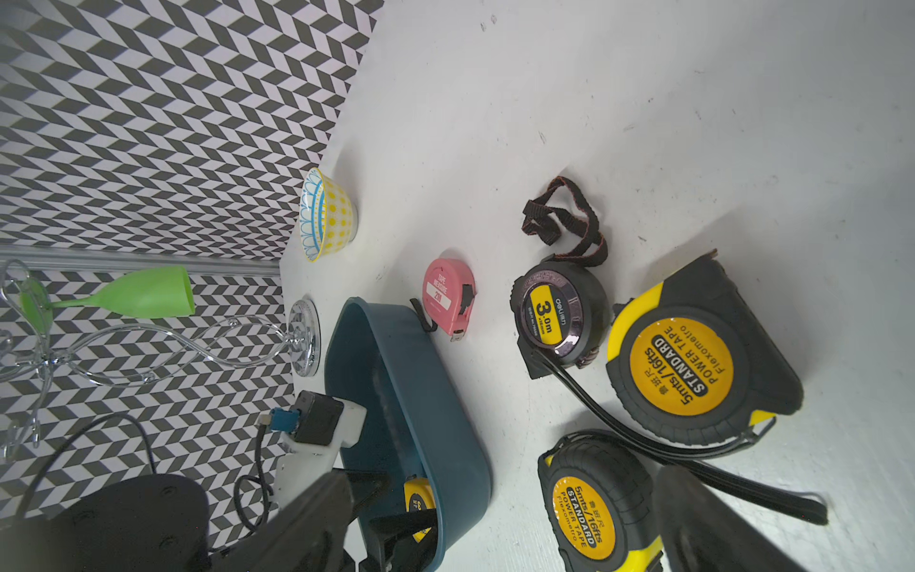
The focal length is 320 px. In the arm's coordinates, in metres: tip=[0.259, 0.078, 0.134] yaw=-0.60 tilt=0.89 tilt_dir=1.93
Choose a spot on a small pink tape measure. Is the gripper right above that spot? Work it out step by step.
Small pink tape measure: pixel (449, 287)
Where the gripper would land: (617, 406)
Gap right in the image ≈ -0.148 m
Gap up in the image ≈ 0.056 m
Image right, in the arm's axes = (cos(yaw), sin(yaw)) = (cos(-0.60), sin(-0.60)) = (0.825, -0.565)
Image up, in the arm's axes = (-sin(yaw), cos(yaw)) = (0.565, 0.825)
Move = gap right × image right + gap up × image up = -0.148 × (0.825, -0.565) + 0.056 × (0.565, 0.825) = (-0.090, 0.130) m
Goal = tip + move = (0.259, 0.078) + (-0.090, 0.130) = (0.169, 0.208) m
Length of the move = √((-0.090)² + 0.130²) = 0.158 m
Lined up (within 0.02 m)? 0.158 ≥ 0.02, so no
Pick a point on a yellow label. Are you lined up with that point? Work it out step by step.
Yellow label: pixel (681, 362)
Where the gripper would land: (617, 406)
Gap right in the image ≈ 0.027 m
Gap up in the image ≈ 0.024 m
Image right, in the arm's axes = (cos(yaw), sin(yaw)) = (cos(-0.60), sin(-0.60)) = (0.825, -0.565)
Image up, in the arm's axes = (-sin(yaw), cos(yaw)) = (0.565, 0.825)
Move = gap right × image right + gap up × image up = 0.027 × (0.825, -0.565) + 0.024 × (0.565, 0.825) = (0.036, 0.005) m
Goal = tip + move = (0.259, 0.078) + (0.036, 0.005) = (0.295, 0.083) m
Length of the move = √(0.036² + 0.005²) = 0.036 m
Lined up (within 0.02 m)? 0.036 ≥ 0.02, so no
